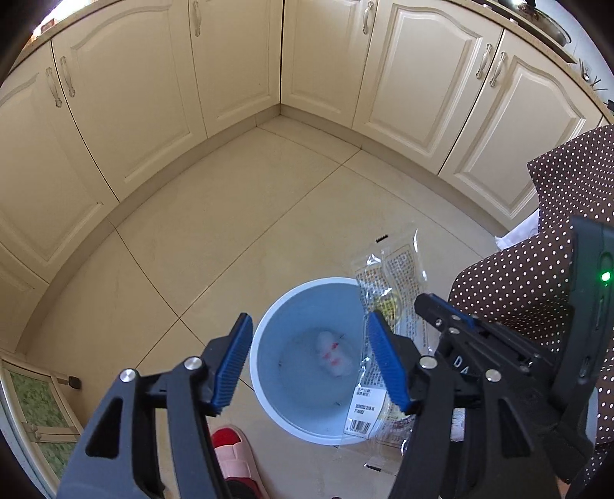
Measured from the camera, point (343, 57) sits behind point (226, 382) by 58.3 centimetres.
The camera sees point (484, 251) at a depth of 74.7 centimetres.
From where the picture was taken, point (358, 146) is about 96.4 centimetres away.
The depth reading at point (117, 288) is 56.4 centimetres.
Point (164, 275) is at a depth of 60.6 centimetres.
